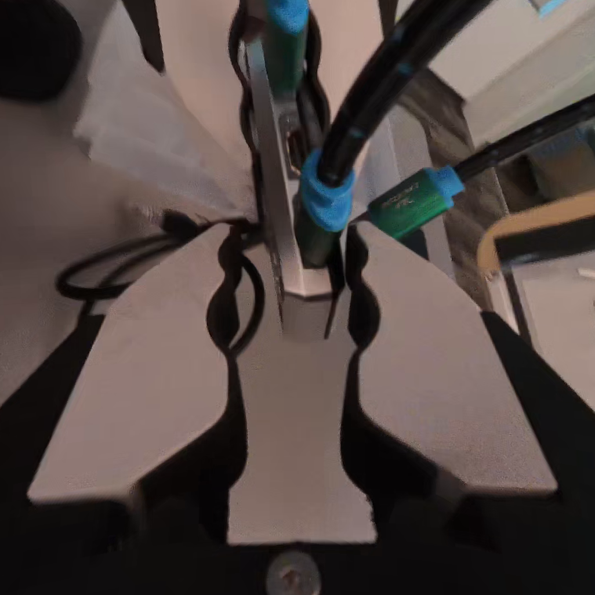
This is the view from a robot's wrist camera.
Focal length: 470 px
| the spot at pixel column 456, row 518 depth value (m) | 0.067 |
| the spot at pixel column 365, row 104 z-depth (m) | 0.069 |
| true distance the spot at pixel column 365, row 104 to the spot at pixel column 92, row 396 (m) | 0.064 |
